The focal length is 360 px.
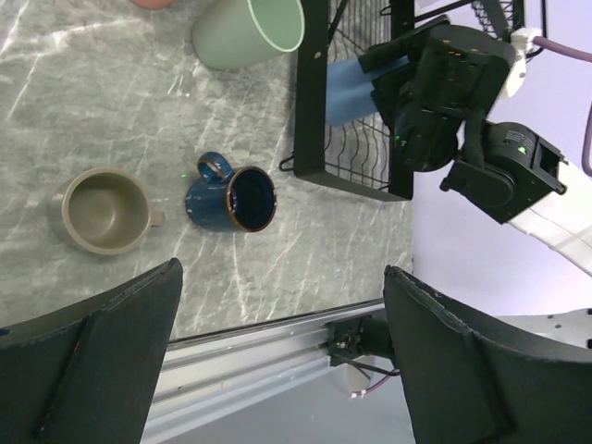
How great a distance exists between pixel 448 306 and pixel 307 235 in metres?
0.44

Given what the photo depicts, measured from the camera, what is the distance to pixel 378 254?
70.2cm

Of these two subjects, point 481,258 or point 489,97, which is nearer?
point 489,97

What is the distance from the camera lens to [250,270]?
45.0 centimetres

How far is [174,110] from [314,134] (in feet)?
0.55

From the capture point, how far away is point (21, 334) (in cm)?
7.2

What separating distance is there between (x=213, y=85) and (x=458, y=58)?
258mm

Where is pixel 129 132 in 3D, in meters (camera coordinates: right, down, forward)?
(-0.155, -0.086, 0.338)

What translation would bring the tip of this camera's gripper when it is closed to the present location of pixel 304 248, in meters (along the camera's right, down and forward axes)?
(0.021, 0.017, 0.382)

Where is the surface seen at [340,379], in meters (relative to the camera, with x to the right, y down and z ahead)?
(0.076, 0.255, 0.593)

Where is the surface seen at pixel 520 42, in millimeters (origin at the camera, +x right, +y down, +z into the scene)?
(228, -184, 361)

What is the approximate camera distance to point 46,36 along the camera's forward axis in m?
0.29

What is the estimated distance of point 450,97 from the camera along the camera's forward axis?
0.30 metres

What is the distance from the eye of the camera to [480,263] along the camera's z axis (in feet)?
2.58

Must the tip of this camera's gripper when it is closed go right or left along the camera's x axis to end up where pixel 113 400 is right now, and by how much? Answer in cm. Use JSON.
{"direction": "left", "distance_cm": 4.2}

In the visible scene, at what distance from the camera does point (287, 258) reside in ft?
1.65

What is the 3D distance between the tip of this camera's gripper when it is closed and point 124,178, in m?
0.19

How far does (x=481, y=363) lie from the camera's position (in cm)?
6.7

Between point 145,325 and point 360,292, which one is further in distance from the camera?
point 360,292

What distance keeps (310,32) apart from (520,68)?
0.25m

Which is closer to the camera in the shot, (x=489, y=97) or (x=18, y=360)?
(x=18, y=360)

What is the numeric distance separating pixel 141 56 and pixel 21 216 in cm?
18.2

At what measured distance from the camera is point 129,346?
10.4 centimetres

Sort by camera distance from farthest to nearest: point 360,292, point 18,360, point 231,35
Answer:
point 360,292 → point 231,35 → point 18,360

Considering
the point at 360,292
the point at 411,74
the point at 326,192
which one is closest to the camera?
the point at 411,74

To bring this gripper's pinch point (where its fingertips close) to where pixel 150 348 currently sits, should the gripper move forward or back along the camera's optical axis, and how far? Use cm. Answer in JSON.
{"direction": "back", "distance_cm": 3.2}

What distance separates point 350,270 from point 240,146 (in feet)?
0.98
